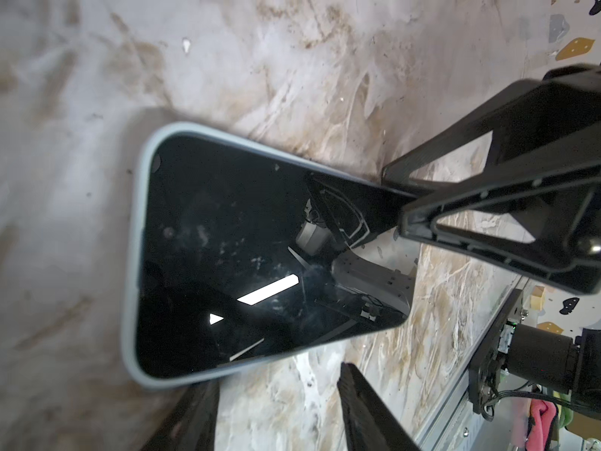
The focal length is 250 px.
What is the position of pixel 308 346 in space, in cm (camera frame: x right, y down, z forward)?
(0.3, 5.4, 11.9)

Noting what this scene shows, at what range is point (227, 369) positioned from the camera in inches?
3.61

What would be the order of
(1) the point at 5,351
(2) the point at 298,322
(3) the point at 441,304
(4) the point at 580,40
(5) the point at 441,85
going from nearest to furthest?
1. (1) the point at 5,351
2. (2) the point at 298,322
3. (5) the point at 441,85
4. (3) the point at 441,304
5. (4) the point at 580,40

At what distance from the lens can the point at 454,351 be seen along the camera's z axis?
0.872ft

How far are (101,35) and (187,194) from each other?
44 mm

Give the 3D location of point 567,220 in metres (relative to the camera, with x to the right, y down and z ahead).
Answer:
(0.107, -0.002, 0.113)

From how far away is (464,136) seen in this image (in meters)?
0.14

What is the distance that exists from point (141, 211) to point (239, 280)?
0.134 feet

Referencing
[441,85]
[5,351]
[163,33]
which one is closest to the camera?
[5,351]

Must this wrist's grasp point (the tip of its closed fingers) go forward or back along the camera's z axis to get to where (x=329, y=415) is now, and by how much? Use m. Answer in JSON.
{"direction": "forward", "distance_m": 0.049}

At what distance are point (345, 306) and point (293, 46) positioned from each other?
11.5 cm

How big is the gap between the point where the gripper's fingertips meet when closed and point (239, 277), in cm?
3.9

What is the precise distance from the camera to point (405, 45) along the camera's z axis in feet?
0.55

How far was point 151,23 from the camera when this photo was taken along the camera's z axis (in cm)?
7.4

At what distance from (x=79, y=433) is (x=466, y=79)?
31.5cm

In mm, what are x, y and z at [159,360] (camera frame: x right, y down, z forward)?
(-46, 41, 76)

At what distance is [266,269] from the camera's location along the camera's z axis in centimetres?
10.2

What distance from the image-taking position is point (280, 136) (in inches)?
4.23

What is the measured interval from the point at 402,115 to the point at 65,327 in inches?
7.50

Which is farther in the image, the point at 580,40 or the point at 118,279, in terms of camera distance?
the point at 580,40

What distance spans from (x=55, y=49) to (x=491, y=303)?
43.5cm

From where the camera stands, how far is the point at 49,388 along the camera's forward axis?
61 mm

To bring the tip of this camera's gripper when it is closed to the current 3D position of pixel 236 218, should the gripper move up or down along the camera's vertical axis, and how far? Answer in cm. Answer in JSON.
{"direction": "up", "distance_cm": 5.7}

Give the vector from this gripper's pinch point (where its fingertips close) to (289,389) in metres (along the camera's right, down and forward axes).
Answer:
(0.004, 0.020, 0.028)

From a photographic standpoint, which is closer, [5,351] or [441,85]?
[5,351]

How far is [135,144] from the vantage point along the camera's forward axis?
0.07m

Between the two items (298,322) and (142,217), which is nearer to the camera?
(142,217)
